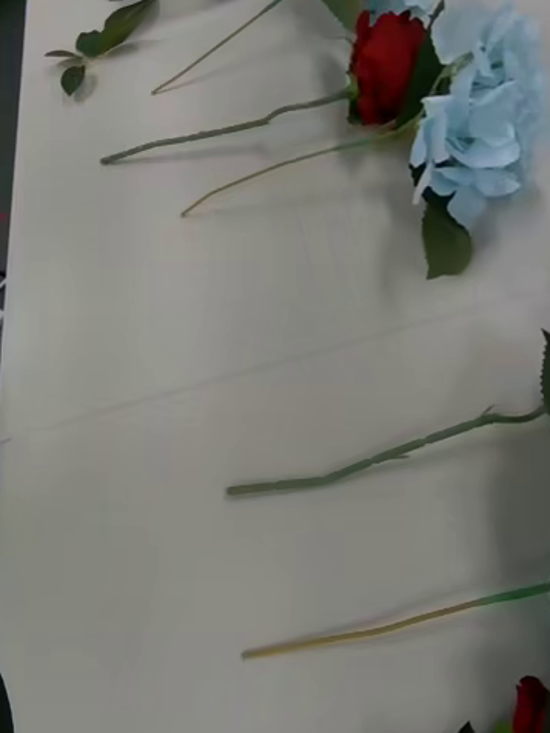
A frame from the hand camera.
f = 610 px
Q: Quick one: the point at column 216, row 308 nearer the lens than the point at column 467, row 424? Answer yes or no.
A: No
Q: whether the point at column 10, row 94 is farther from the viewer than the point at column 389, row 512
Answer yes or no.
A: Yes
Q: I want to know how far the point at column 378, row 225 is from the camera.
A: 17.9 in
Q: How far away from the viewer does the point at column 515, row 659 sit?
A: 12.1 in
